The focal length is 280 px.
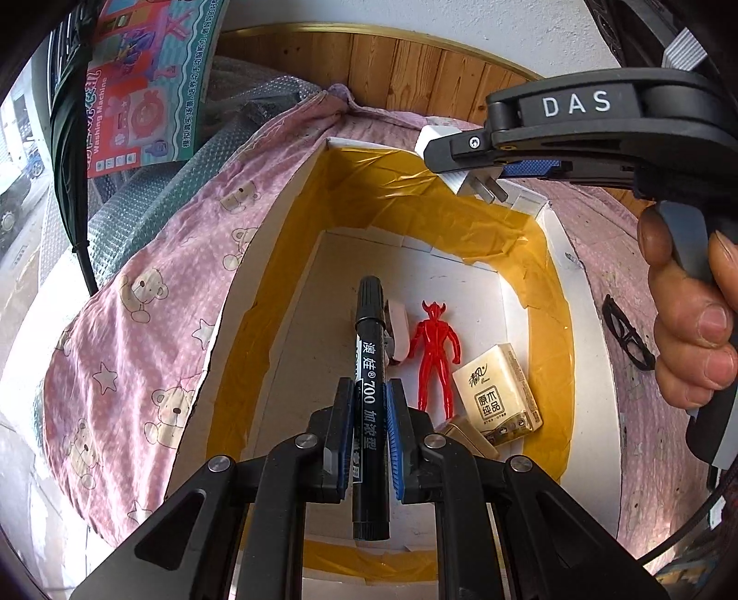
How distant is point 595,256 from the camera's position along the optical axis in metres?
0.394

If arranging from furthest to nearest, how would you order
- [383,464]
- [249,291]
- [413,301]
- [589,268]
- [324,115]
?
[324,115], [589,268], [413,301], [249,291], [383,464]

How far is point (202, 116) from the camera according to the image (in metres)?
0.351

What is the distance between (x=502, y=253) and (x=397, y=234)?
4.83 inches

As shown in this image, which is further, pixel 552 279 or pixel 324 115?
pixel 324 115

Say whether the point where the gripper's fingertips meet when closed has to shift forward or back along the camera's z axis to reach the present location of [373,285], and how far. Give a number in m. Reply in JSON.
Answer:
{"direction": "forward", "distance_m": 0.023}

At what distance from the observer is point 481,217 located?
262 millimetres

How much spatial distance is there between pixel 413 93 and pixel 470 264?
0.438 m

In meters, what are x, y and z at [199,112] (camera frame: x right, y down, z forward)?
(-0.296, -0.350, 0.336)

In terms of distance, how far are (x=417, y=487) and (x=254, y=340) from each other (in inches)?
5.63

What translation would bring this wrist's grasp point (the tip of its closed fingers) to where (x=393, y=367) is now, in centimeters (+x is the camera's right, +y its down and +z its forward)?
(2.1, 1.2, 11.1)

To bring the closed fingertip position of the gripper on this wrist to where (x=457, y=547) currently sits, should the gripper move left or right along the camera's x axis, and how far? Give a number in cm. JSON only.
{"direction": "right", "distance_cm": 1.9}

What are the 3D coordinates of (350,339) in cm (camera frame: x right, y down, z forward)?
(-1.6, 2.3, 25.2)

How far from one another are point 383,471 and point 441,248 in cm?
26.2

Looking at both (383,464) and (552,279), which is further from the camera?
(552,279)

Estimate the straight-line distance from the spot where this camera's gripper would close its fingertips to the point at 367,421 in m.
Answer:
0.023

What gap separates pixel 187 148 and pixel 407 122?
43.1 centimetres

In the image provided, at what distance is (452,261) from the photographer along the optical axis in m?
0.320

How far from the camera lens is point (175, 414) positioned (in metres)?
0.190

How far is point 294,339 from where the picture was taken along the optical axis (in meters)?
0.245

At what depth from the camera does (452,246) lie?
0.998ft

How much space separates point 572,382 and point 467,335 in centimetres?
12.3

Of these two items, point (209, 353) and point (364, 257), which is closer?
point (209, 353)

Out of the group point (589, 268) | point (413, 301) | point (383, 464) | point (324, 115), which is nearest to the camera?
point (383, 464)

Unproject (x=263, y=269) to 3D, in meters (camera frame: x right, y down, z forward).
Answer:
(-0.067, -0.027, 0.170)

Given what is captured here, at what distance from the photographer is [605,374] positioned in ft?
0.415

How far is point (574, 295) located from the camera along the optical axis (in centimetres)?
17.4
